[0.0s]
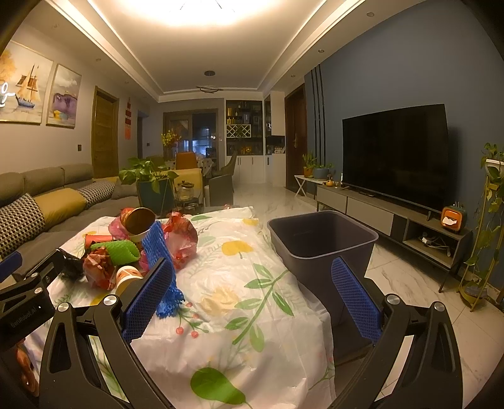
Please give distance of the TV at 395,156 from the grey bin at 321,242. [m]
roughly 1.44 m

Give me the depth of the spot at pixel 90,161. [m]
roughly 2.16 m

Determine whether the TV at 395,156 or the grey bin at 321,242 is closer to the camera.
the grey bin

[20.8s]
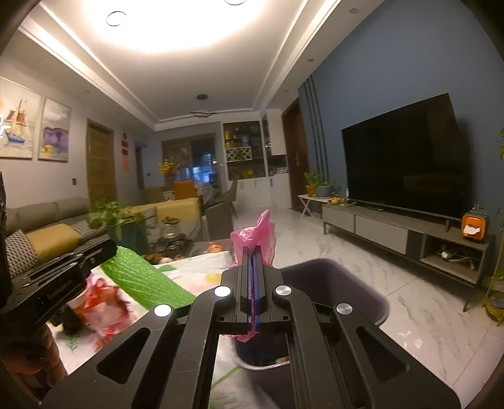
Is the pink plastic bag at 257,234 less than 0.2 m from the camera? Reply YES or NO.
YES

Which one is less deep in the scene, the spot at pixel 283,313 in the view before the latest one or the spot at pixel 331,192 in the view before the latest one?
the spot at pixel 283,313 in the view before the latest one

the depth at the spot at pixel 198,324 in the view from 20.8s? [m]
roughly 0.06 m

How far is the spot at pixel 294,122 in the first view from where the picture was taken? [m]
roughly 3.89 m

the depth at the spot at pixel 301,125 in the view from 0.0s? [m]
roughly 3.59 m

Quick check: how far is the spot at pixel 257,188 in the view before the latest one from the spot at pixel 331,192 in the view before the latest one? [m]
roughly 2.60 m

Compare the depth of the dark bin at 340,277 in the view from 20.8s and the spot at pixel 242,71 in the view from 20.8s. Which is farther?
the spot at pixel 242,71 in the view from 20.8s

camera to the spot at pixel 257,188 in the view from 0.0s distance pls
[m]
roughly 4.57 m

